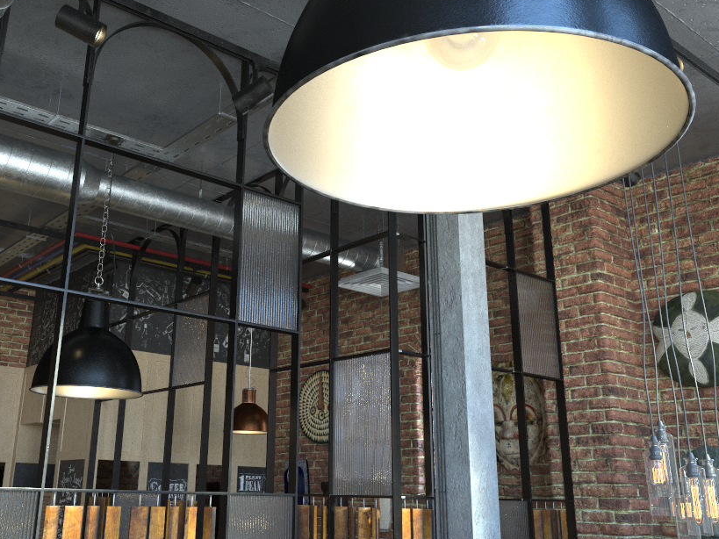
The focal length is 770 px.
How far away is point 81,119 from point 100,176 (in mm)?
1332

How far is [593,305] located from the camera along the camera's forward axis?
15.0ft

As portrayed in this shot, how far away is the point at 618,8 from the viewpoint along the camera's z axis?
2.68 ft

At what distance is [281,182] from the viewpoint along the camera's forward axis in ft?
15.5

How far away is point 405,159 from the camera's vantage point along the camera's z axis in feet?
4.14

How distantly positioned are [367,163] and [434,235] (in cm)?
279

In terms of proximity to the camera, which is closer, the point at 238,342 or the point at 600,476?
the point at 600,476

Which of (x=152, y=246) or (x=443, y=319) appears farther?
(x=152, y=246)

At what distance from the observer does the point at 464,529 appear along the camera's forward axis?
3.53m

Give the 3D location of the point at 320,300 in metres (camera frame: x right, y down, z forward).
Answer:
(-0.35, 0.28, 6.98)

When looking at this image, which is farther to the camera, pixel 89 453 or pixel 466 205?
pixel 89 453

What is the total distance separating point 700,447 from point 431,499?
158 cm

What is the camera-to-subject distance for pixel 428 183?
4.15 feet

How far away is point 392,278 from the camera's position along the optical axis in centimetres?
381

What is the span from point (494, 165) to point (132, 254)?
4.96m

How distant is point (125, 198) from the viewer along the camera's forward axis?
4.22 meters

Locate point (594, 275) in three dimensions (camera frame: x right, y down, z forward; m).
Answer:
(1.35, 0.03, 4.62)

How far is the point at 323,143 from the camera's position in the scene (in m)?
1.18

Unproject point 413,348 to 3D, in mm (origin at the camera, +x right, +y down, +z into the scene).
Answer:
(408, 602, 6034)

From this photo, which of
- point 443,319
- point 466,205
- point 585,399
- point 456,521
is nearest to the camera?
point 466,205

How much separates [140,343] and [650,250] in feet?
12.9

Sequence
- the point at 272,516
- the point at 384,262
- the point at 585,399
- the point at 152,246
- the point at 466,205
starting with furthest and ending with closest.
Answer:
1. the point at 152,246
2. the point at 384,262
3. the point at 585,399
4. the point at 272,516
5. the point at 466,205

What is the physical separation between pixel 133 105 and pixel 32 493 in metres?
2.15
